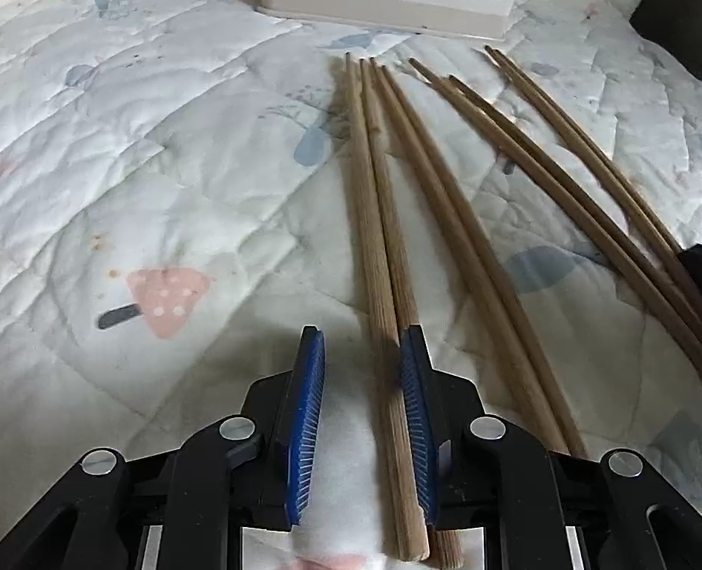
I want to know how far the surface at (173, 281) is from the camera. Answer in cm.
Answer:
Somewhere near 14 cm.
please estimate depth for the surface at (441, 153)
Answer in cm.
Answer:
Its depth is about 20 cm.
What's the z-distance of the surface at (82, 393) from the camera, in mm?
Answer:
I'd say 113 mm.
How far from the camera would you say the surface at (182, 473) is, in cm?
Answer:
About 7 cm.
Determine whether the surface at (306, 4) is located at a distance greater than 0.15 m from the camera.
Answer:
Yes
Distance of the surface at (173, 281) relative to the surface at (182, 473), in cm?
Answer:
I get 8 cm.
